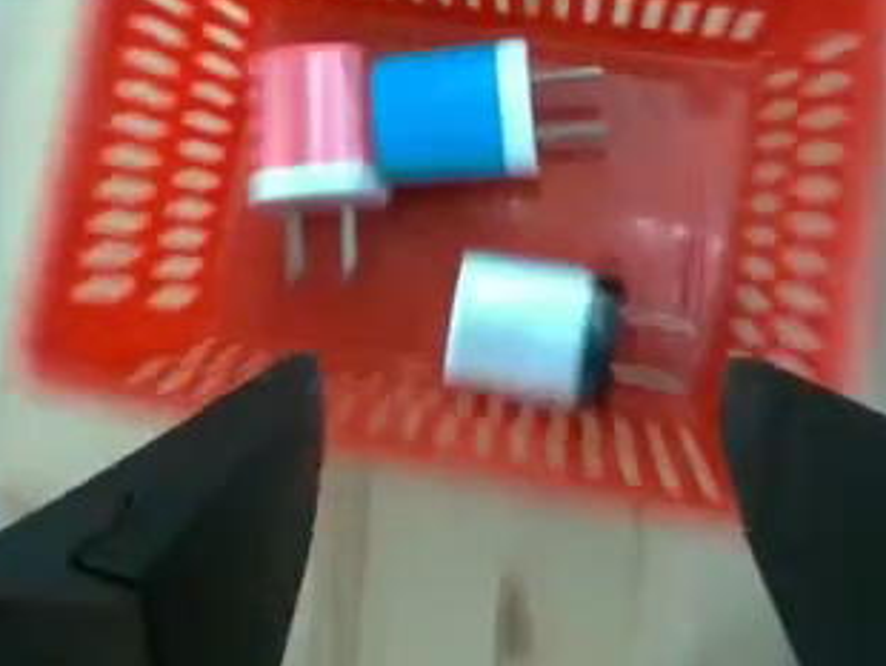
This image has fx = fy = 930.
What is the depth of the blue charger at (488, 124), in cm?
20.4
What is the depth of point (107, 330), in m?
0.199
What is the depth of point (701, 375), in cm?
21.6
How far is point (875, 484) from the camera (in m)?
0.075
